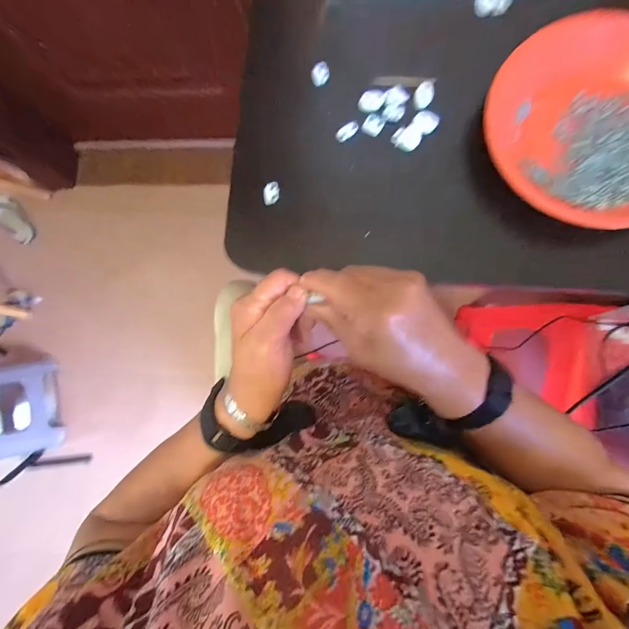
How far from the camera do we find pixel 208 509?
198 mm

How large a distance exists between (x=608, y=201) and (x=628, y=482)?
23.3 cm

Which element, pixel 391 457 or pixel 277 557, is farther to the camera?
pixel 391 457

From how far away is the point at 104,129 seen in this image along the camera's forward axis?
1.203 m

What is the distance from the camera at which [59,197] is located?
3.945 ft

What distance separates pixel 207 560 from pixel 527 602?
0.170m

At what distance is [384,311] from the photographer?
19.7cm

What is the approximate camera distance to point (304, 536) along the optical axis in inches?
7.08

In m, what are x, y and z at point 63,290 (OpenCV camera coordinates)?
(-0.989, -0.096, 1.196)

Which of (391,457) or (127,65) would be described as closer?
(391,457)

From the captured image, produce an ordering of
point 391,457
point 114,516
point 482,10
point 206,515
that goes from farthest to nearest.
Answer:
point 482,10, point 114,516, point 391,457, point 206,515

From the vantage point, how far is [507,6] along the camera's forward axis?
306mm

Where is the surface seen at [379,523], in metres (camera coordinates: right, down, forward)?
(0.039, 0.126, 0.182)

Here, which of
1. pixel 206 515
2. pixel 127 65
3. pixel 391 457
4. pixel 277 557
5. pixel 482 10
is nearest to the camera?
pixel 277 557

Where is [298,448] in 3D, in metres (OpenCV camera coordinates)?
(-0.013, 0.112, 0.253)

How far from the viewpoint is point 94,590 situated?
0.596ft

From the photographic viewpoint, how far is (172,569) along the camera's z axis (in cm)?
16.9

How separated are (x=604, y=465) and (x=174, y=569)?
0.309m

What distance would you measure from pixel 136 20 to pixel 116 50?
0.121 metres

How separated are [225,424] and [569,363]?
1.989 feet

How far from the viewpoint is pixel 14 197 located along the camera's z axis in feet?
3.788

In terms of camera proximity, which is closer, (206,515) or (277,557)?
(277,557)

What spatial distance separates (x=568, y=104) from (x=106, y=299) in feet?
4.769
